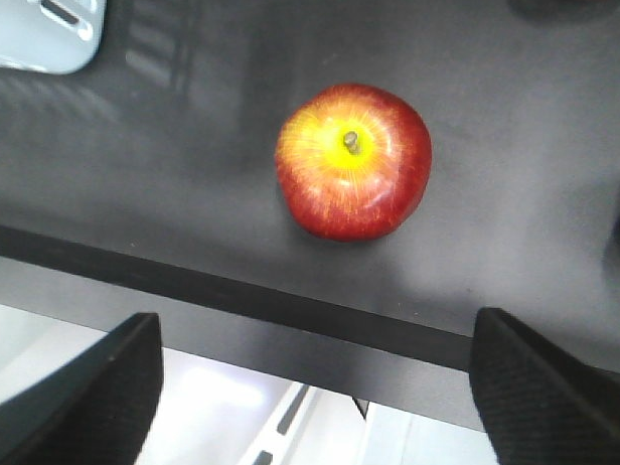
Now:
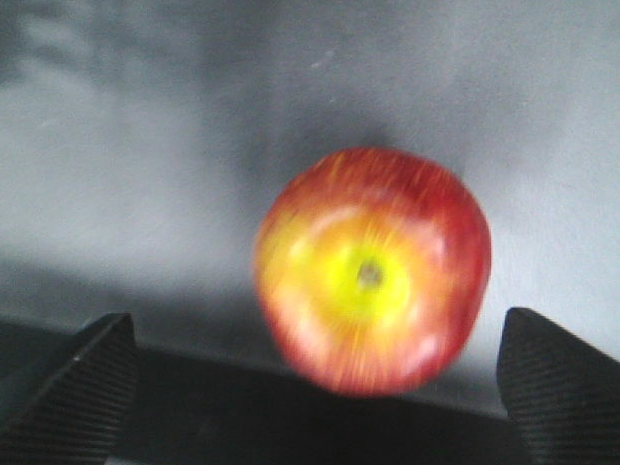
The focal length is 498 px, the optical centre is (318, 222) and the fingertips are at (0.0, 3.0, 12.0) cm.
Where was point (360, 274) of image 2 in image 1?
[344, 140]
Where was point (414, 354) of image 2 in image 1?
[376, 191]
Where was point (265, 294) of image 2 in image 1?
[283, 159]
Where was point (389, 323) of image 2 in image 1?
[361, 168]
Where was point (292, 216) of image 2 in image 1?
[305, 110]
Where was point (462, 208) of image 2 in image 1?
[409, 110]
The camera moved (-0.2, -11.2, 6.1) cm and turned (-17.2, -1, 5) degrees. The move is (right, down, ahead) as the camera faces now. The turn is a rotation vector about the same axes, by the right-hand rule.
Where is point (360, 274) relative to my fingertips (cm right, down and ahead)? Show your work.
In image 1: (344, 140)
Lens distortion: small
Without the rotation = (344, 140) rotated by (17.2, 1, -5) degrees = (341, -30)
Parallax in y = -30 - 274 = -304 px
Pixels from centre = -30 - 222 = -252 px
Depth = (focal length * move down - pixels from centre * move ahead) / parallax = (498 * (-11.2) - (-252) * 6.1) / (-304) = (-5577.6 - (-1537.2)) / (-304) = -4040.4 / (-304) = 13.3 cm
Right of the camera = (x - centre x) * depth / focal length = (360 - 318) * 13.3 / 498 = 1.1 cm
Down from the camera = (y - centre y) * depth / focal length = (274 - 222) * 13.3 / 498 = 1.4 cm
From the fingertips = (right, down, depth) - fingertips = (1.1, 1.4, 13.3) - (0.0, 3.0, 12.0) = (1.1, -1.6, 1.3) cm
Is that point where the fingertips would close? no
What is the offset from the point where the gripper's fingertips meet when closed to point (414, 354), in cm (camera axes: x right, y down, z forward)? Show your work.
In image 1: (376, 191)
Lens distortion: small
Without the rotation = (376, 191) rotated by (17.2, 1, -5) degrees = (379, 27)
Parallax in y = 27 - 354 = -327 px
Pixels from centre = 27 - 222 = -195 px
Depth = (focal length * move down - pixels from centre * move ahead) / parallax = (498 * (-11.2) - (-195) * 6.1) / (-327) = (-5577.6 - (-1189.5)) / (-327) = -4388.1 / (-327) = 13.4 cm
Right of the camera = (x - centre x) * depth / focal length = (414 - 318) * 13.4 / 498 = 2.6 cm
Down from the camera = (y - centre y) * depth / focal length = (354 - 222) * 13.4 / 498 = 3.6 cm
From the fingertips = (right, down, depth) - fingertips = (2.6, 3.6, 13.4) - (0.0, 3.0, 12.0) = (2.6, 0.6, 1.4) cm
Is that point where the fingertips would close? maybe
